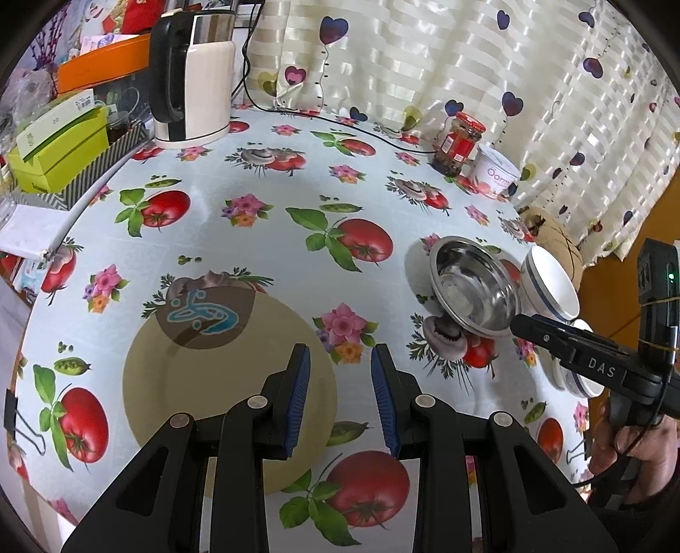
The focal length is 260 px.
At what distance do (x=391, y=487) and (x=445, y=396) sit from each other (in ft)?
0.315

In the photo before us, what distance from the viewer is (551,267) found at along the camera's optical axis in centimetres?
28.3

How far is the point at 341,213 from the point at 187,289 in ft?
0.647

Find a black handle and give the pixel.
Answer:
(162, 71)

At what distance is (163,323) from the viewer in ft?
0.509

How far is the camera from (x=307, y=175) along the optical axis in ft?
1.120

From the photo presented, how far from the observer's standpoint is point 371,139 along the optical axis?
48.0 centimetres

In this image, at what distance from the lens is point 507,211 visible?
1.560 feet

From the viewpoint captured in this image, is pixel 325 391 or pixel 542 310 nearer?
pixel 325 391

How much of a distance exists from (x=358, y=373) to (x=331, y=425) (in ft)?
0.190

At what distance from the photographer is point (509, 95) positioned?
0.400m

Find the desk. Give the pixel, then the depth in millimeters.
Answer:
[255,179], 313 millimeters

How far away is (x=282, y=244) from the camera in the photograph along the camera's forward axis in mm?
263

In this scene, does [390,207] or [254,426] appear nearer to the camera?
[254,426]

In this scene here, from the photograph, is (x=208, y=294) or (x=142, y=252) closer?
(x=208, y=294)

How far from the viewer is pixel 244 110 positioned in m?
0.456

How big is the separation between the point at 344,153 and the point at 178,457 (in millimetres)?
458

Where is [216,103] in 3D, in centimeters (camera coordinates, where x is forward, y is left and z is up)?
(30.7, 19.2, 28.9)

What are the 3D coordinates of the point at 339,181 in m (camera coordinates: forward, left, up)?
(0.350, -0.002, 0.147)
